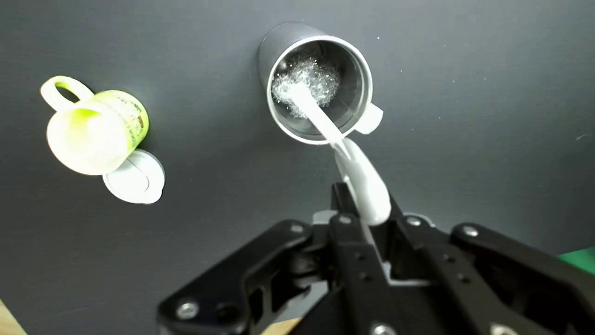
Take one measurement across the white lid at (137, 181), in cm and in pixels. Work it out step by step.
True span ≈ 8.6 cm
Edge pixels: (118, 197), (161, 163)
Span in pixels = √((161 − 118)² + (197 − 163)²) = 55 px
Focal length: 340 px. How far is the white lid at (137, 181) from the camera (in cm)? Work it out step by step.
Distance = focal length × true span ÷ span in pixels = 340 × 8.6 ÷ 55 = 53.2 cm
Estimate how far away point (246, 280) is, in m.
0.094
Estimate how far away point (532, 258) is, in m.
0.106
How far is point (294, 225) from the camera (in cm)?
12.0
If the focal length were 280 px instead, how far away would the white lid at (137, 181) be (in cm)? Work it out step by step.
Distance = focal length × true span ÷ span in pixels = 280 × 8.6 ÷ 55 = 43.8 cm
